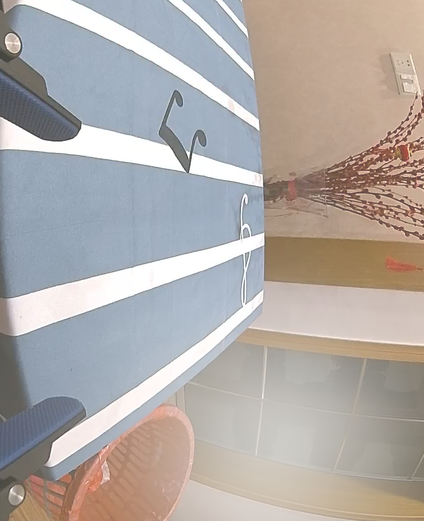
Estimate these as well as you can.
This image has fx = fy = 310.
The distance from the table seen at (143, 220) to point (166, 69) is 20.0 cm.
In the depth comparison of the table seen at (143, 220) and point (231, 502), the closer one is the table seen at (143, 220).
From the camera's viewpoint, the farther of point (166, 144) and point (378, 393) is point (378, 393).
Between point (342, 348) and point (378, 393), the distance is 53.1 cm.
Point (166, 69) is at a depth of 32.8 cm.
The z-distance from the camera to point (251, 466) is 151.3 cm.
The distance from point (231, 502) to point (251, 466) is 25.8 cm.
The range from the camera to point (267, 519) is 130.9 cm.
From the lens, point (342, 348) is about 103.1 cm away.
